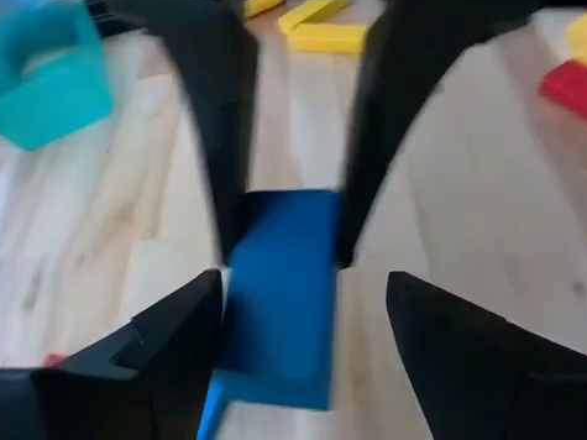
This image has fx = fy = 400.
Q: Is the blue block at (273, 370) at a smaller or larger distance from the camera than the red block at (576, 87)? Say closer or farther.
A: Closer.
Q: right or left: where does the red block at (576, 87) have to go to get to the yellow block at (312, 37)?
A: Left.
Q: In this wrist-camera shot, is the blue block at (273, 370) to the right or the left of the red block at (576, 87)?
A: Left.
Q: With the blue block at (273, 370) as the fixed target, is the yellow block at (312, 37) moved down or up in the image?
A: Down.
Q: In the wrist camera image, which vertical direction is the blue block at (273, 370) from the red block at (576, 87)? Reply with down or up.
A: Down.
